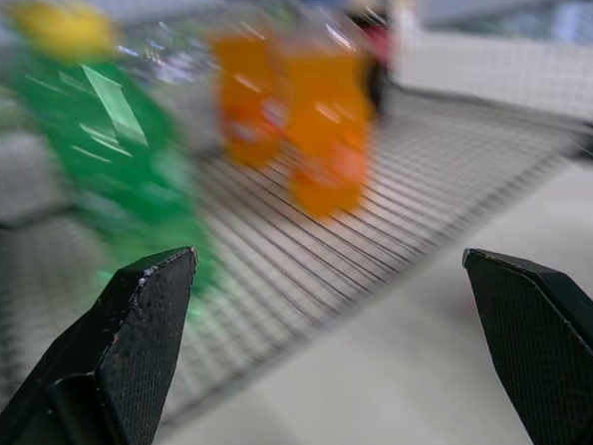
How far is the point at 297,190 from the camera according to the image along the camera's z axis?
288mm

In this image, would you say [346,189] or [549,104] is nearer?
[346,189]

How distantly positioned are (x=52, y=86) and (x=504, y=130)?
1.234 feet

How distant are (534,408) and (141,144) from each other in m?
0.169

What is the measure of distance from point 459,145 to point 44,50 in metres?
0.330

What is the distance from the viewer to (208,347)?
0.675 feet

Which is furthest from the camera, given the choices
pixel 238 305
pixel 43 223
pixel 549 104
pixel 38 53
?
pixel 549 104

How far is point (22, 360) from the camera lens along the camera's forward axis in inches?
8.12

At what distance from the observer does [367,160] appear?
0.267 metres

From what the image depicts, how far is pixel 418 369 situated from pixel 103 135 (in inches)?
6.98

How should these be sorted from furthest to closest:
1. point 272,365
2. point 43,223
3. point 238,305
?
point 43,223 → point 238,305 → point 272,365

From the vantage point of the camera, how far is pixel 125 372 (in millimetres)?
62

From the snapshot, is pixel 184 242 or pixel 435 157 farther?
pixel 435 157

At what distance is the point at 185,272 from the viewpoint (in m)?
0.095

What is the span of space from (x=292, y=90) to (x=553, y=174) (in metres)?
0.218

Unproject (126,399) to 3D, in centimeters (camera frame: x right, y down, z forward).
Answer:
(-2.8, 2.9, 6.3)

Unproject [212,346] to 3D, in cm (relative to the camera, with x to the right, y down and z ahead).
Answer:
(-4.4, 6.6, 20.6)

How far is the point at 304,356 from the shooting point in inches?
7.62

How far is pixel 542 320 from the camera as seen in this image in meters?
0.070

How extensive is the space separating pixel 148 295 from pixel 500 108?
45.4 cm

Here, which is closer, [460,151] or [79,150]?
[79,150]

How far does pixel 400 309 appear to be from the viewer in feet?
0.700

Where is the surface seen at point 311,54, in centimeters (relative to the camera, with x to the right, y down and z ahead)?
(0.9, -10.1, 23.6)
